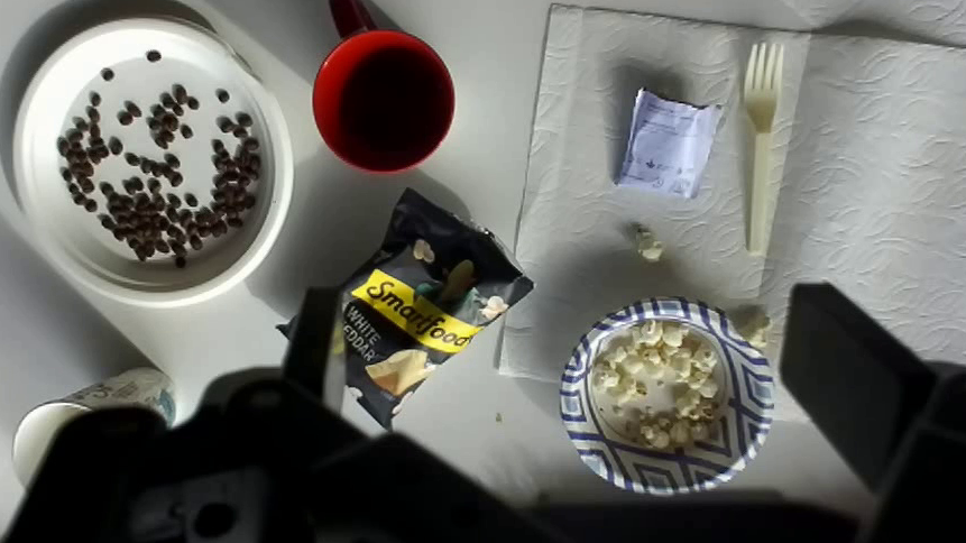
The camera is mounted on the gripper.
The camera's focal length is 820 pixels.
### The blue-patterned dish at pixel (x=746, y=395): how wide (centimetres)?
About 14.5 centimetres across.

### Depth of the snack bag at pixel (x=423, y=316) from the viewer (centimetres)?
I'd say 58.0 centimetres.

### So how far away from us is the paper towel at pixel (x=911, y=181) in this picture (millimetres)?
The paper towel at pixel (x=911, y=181) sits about 574 millimetres away.

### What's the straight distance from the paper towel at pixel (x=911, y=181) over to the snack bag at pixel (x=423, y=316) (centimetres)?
It's about 35.3 centimetres.

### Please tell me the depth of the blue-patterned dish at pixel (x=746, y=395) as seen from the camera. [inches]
Depth: 23.1 inches.

